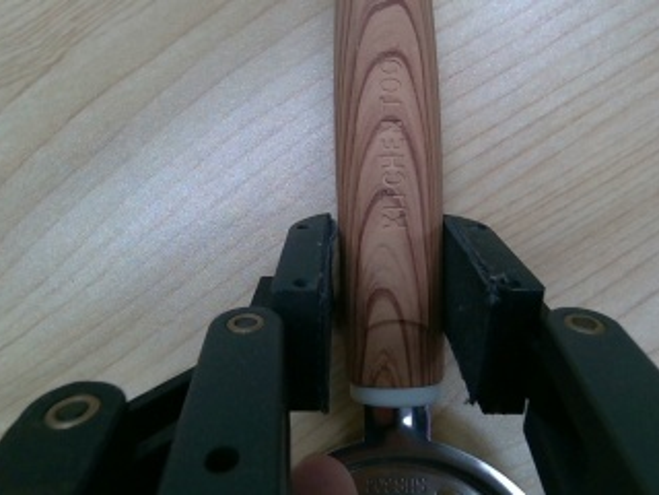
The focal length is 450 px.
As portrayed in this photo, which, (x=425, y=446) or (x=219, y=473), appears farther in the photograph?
(x=425, y=446)

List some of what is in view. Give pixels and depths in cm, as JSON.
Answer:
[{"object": "wooden handle", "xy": [386, 155], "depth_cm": 8.6}]

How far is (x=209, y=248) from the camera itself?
0.113 m

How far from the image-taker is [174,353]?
0.114 meters

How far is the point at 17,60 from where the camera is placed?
0.116 m

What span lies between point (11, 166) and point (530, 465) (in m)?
0.152

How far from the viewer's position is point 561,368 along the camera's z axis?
0.063 meters

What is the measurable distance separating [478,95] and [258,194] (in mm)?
60

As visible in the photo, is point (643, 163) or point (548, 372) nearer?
point (548, 372)

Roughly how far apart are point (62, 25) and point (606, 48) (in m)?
0.137

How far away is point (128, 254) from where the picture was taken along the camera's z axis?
0.114m

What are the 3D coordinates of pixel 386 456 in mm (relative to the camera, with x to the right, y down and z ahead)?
(11, 41, 86)

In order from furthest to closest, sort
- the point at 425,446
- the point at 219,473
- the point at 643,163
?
the point at 643,163 → the point at 425,446 → the point at 219,473

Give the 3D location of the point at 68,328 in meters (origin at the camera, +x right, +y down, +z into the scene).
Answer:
(-0.067, 0.021, 0.116)

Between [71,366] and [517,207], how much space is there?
0.393ft

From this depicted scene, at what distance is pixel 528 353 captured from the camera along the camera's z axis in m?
0.073

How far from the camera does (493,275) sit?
0.237 feet

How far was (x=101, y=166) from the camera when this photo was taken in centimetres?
11.4
